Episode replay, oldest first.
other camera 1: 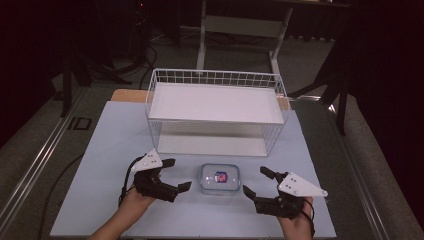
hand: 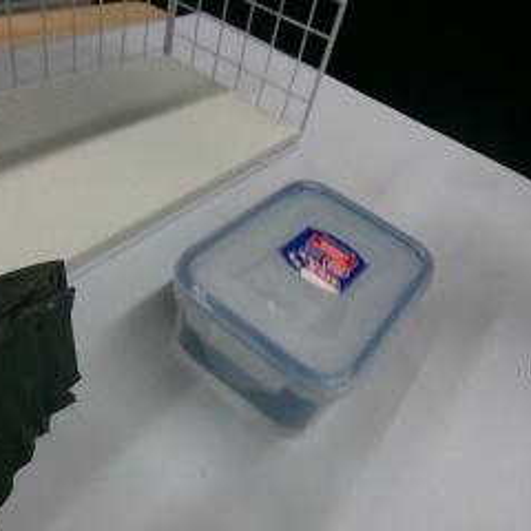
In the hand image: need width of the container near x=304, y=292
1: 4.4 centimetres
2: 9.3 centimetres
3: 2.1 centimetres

2: 9.3 centimetres

